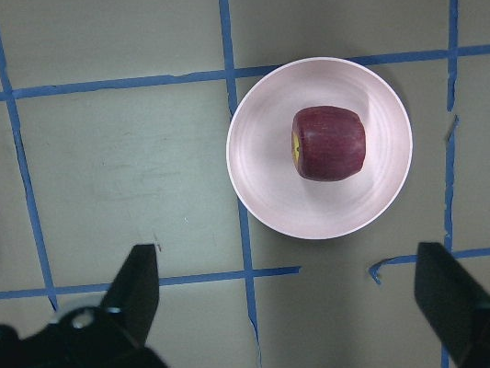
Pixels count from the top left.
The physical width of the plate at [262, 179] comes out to 8 in.
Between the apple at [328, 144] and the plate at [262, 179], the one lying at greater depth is the plate.
